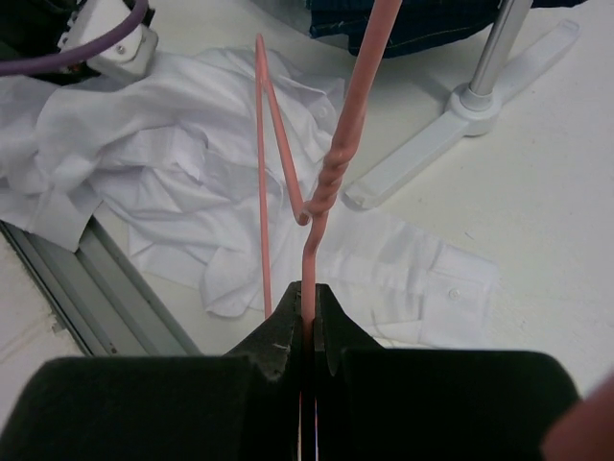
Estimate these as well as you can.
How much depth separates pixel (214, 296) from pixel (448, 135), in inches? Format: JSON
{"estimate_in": 3.1}

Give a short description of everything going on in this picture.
A dark gripper holds a pink rod-like item with a twisted section above a pale surface. Crumpled white fabric lies underneath, with a dark blue fabric item at the top edge. A metal pole on a white base stands at the upper right, and a grey rail runs along the lower left.

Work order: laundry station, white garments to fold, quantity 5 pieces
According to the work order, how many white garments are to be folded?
The work order lists 5 pieces.

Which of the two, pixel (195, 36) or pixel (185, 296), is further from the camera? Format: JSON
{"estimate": "pixel (195, 36)"}

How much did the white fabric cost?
Can't tell from the photo.

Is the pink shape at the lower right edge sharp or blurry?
It is blurry.

